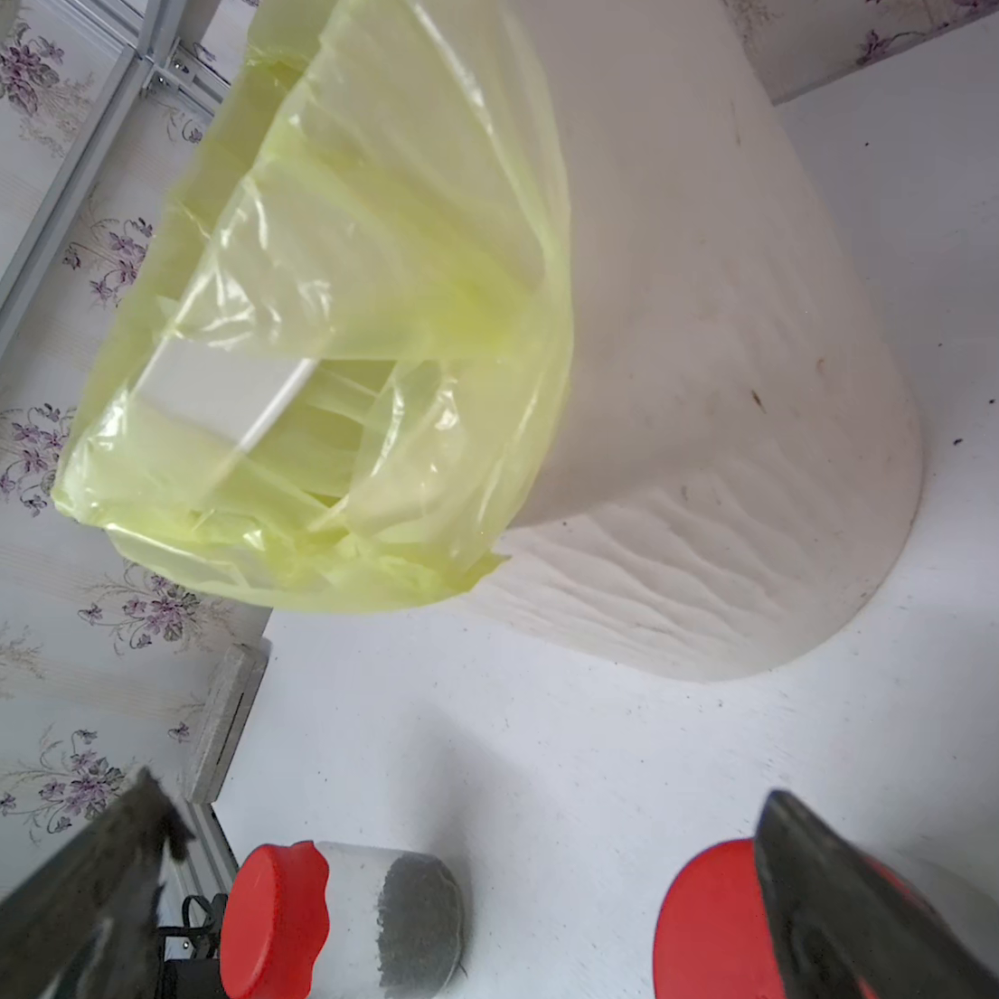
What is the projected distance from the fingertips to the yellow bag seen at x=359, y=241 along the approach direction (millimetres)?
51 millimetres.

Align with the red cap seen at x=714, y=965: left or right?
Right.

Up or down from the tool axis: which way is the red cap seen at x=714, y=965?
Down.

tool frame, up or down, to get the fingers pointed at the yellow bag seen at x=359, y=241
Up.

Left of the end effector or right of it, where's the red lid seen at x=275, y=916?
Left.

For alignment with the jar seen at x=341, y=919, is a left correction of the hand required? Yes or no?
Yes.

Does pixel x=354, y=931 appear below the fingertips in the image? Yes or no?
Yes.

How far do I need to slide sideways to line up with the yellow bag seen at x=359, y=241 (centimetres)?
1.8 centimetres left.

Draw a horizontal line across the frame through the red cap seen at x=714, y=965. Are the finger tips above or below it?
Above.

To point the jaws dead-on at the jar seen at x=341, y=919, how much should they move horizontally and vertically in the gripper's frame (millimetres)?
61 millimetres left / 252 millimetres down.

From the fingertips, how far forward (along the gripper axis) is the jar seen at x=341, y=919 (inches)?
5.1 inches.

